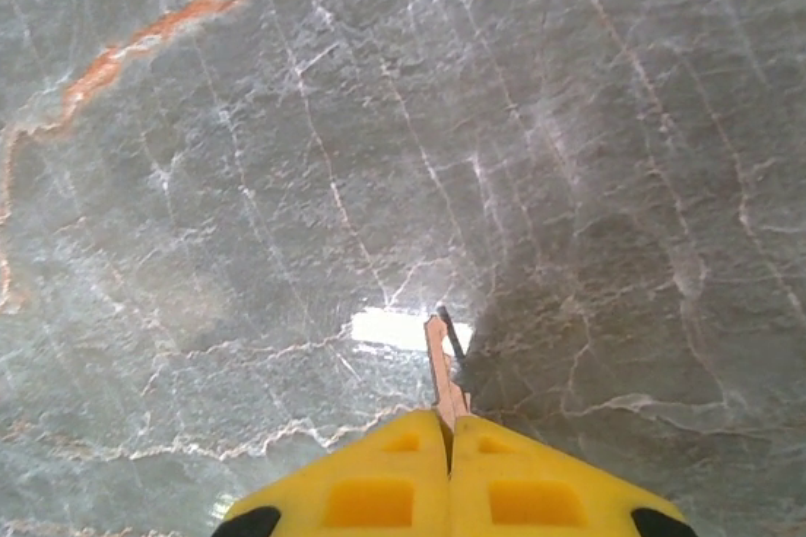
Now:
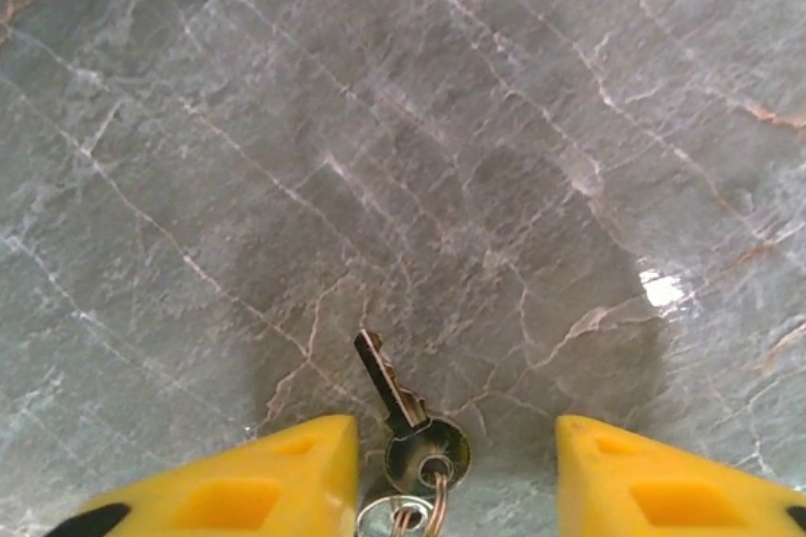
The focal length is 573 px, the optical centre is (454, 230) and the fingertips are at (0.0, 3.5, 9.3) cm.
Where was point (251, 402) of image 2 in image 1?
[331, 317]
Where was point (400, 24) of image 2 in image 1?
[583, 71]
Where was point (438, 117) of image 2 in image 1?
[580, 164]
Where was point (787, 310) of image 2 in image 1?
out of view
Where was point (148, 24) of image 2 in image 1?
out of view
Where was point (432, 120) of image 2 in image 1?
[574, 165]
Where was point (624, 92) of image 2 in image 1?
[763, 218]
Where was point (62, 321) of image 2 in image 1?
[230, 188]
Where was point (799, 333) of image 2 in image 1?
out of view
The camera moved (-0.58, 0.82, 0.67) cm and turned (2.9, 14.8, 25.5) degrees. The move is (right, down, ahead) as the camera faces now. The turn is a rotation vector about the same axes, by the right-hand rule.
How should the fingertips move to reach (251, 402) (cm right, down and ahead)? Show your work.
Match in image 1: (331, 317)
Lens distortion: small
With the camera's turn undone = (331, 317) rotated by (-2.9, -14.8, -25.5) degrees = (230, 438)
Shift in y = 438 - 402 = 36 px
Pixels from centre = 438 - 230 = 208 px
Depth = (focal length · move down - pixels from centre · move ahead) / shift = (573 · 0.82 - 208 · 0.67) / 36 = (469.86 - 139.36) / 36 = 330.5 / 36 = 9.2 cm
Right of the camera = (x - centre x) · depth / focal length = (251 - 454) · 9.2 / 573 = -3.3 cm
Down from the camera = (y - centre y) · depth / focal length = (402 - 230) · 9.2 / 573 = 2.8 cm
Offset = (right, down, depth) - fingertips = (-3.3, 2.8, 9.2) - (0.0, 3.5, 9.3) = (-3.3, -0.7, -0.1) cm
Between the fingers? maybe
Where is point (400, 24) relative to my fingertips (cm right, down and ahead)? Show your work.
Match in image 1: (583, 71)
Lens distortion: small
With the camera's turn undone = (583, 71) rotated by (-2.9, -14.8, -25.5) degrees = (364, 95)
Shift in y = 95 - 24 = 71 px
Pixels from centre = 95 - 230 = -135 px
Depth = (focal length · move down - pixels from centre · move ahead) / shift = (573 · 0.82 - (-135) · 0.67) / 71 = (469.86 - (-90.45)) / 71 = 560.31 / 71 = 7.9 cm
Right of the camera = (x - centre x) · depth / focal length = (400 - 454) · 7.9 / 573 = -0.7 cm
Down from the camera = (y - centre y) · depth / focal length = (24 - 230) · 7.9 / 573 = -2.8 cm
Offset = (right, down, depth) - fingertips = (-0.7, -2.8, 7.9) - (0.0, 3.5, 9.3) = (-0.7, -6.3, -1.4) cm
Between the fingers? no
